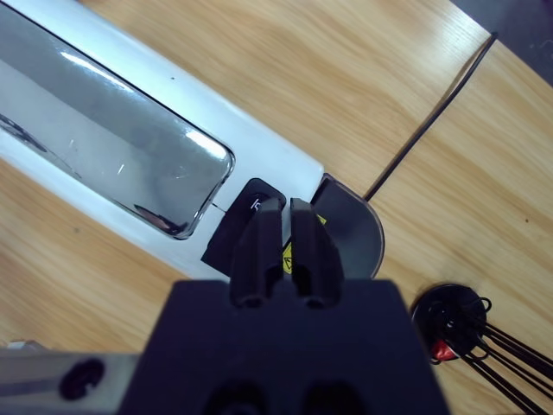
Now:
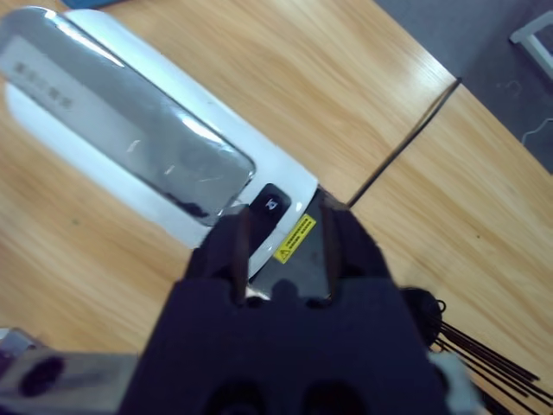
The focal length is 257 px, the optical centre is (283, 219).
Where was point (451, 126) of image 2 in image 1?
[488, 91]
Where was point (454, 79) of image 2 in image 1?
[488, 34]
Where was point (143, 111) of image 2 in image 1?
[83, 97]
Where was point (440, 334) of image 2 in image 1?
[484, 336]
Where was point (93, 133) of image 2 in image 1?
[30, 132]
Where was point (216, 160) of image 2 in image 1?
[180, 152]
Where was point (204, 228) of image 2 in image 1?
[175, 242]
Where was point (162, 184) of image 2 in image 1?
[117, 192]
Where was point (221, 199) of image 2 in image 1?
[193, 204]
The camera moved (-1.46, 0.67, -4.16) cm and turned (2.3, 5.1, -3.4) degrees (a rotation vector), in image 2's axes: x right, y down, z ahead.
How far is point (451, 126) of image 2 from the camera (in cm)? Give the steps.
In image 1: (488, 91)
Lens distortion: small
Without the rotation = (488, 91) rotated by (-2.3, -5.1, 3.4) degrees = (456, 122)
Disparity in x = 456 − 451 = 5 px, too small to triangulate
Depth ≈ 40.9 cm
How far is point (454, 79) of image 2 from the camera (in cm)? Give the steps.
In image 1: (488, 34)
Lens distortion: too large to triangulate
Depth ≈ 40.7 cm
